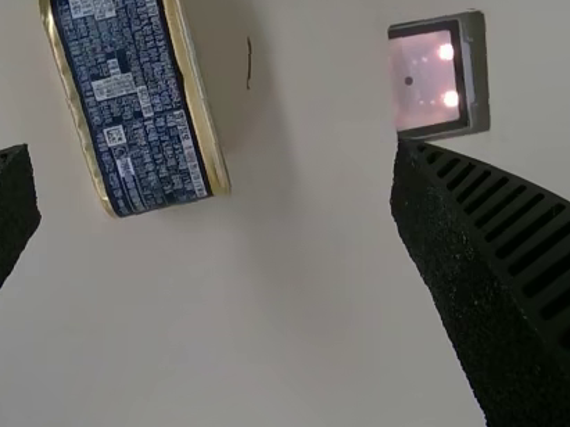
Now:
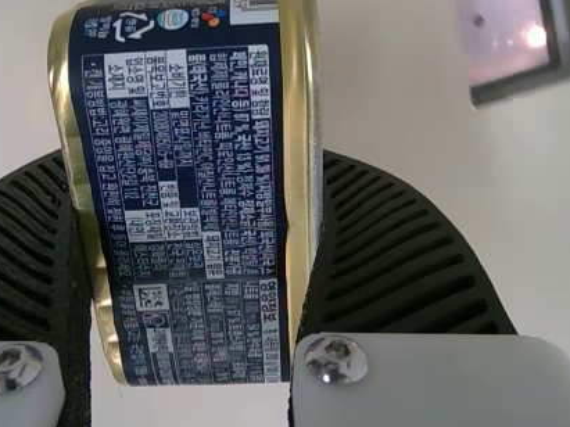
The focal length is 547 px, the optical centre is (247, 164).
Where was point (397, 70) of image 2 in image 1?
[343, 110]
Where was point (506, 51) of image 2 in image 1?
[428, 107]
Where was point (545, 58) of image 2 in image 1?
[457, 115]
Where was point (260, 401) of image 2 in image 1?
[201, 384]
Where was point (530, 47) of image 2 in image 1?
[446, 106]
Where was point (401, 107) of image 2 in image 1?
[343, 140]
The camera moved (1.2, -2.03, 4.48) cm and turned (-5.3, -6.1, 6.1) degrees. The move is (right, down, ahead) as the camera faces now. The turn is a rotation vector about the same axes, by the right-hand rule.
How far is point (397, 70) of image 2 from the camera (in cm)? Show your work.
Match in image 1: (343, 110)
Lens distortion: small
Without the rotation = (343, 110) rotated by (5.3, 6.1, -6.1) degrees = (397, 43)
Parallax in y = 43 − 70 = -27 px
Pixels from centre = 43 − 164 = -121 px
Depth = (focal length × move down − pixels from centre × move ahead) ÷ parallax = (547 × (-2.03) − (-121) × 4.48) ÷ (-27) = (-1110.41 − (-542.08)) ÷ (-27) = -568.33 ÷ (-27) = 21.0 cm
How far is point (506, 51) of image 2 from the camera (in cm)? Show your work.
Match in image 1: (428, 107)
Lens distortion: small
Without the rotation = (428, 107) rotated by (5.3, 6.1, -6.1) degrees = (488, 28)
Parallax in y = 28 − 51 = -23 px
Pixels from centre = 28 − 164 = -136 px
Depth = (focal length × move down − pixels from centre × move ahead) ÷ parallax = (547 × (-2.03) − (-136) × 4.48) ÷ (-23) = (-1110.41 − (-609.28)) ÷ (-23) = -501.13 ÷ (-23) = 21.8 cm
